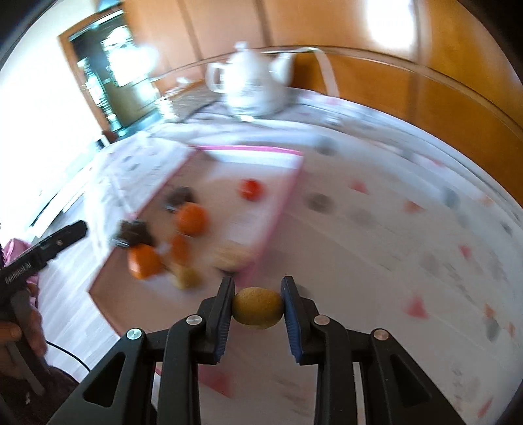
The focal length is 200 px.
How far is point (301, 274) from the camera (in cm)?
19.0
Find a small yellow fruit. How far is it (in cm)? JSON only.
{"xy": [257, 307], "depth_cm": 9.5}
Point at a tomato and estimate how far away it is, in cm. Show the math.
Position in the image: (251, 189)
Edge pixels: (239, 186), (263, 193)
Size in pixels = sqrt((263 - 239)**2 + (193 - 186)**2) = 25 px
Real size ~ 3.0 cm
Depth = focal length * real size / size in pixels = 200 * 3.0 / 25 = 24.0 cm
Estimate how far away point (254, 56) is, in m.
0.319
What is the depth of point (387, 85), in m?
0.263
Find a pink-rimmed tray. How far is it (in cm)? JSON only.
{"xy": [151, 304], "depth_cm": 19.3}
